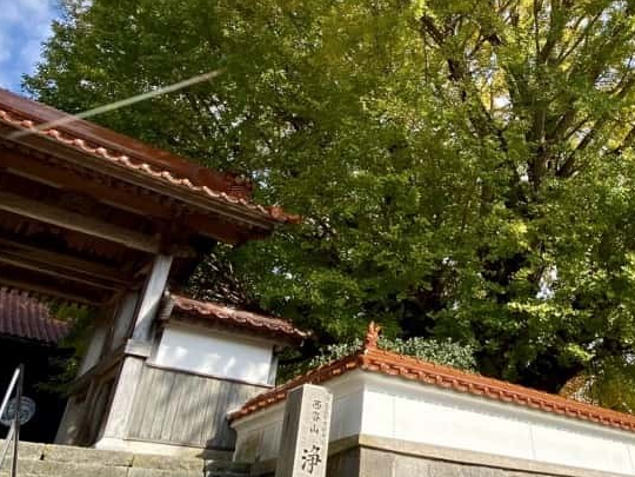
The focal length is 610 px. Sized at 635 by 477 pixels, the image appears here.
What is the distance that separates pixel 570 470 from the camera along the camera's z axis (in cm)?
727

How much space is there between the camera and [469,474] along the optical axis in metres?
6.51

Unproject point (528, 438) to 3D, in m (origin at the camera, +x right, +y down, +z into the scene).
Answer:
(2.51, 2.33, 7.06)

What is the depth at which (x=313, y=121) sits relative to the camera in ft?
37.2

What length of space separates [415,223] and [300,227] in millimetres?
2325

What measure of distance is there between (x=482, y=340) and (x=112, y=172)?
5.76 m

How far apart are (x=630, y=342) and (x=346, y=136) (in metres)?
5.34

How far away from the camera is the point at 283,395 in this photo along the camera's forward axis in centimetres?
727

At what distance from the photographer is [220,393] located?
888cm

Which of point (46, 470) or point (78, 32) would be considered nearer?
point (46, 470)

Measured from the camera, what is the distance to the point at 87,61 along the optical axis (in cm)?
1227

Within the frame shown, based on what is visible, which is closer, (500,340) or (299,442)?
(299,442)

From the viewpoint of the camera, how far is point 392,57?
9178 millimetres

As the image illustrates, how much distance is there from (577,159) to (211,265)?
704cm

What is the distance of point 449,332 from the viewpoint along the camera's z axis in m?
9.14

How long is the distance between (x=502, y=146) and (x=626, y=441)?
4734 mm

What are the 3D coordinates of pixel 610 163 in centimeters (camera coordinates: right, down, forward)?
(432, -109, 822)

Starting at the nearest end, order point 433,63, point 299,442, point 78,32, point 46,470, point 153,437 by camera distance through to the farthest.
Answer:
1. point 299,442
2. point 46,470
3. point 153,437
4. point 433,63
5. point 78,32

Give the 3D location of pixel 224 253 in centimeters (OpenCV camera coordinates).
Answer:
(-160, 21, 1192)

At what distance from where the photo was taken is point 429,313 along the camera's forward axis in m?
9.92

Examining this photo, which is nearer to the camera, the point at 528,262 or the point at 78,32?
the point at 528,262

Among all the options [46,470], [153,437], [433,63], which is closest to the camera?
[46,470]

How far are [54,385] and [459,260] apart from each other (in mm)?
8560
